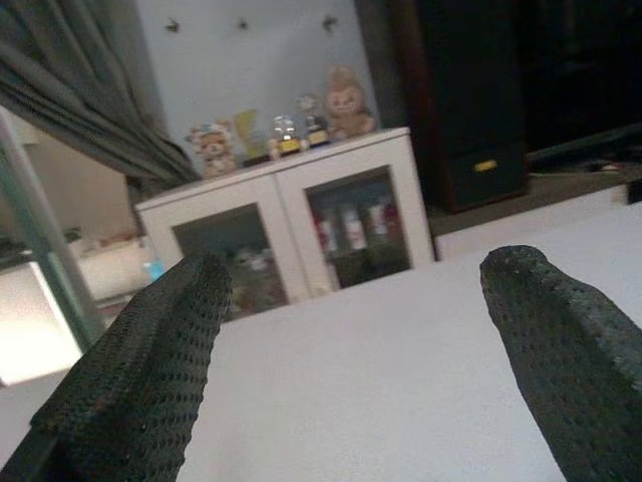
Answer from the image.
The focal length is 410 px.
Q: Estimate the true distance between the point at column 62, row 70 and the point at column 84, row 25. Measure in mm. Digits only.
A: 145
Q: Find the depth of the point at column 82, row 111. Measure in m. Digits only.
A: 1.179
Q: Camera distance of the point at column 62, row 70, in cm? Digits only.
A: 115.9
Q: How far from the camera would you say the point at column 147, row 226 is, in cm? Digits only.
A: 101.8
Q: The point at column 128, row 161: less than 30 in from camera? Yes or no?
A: no
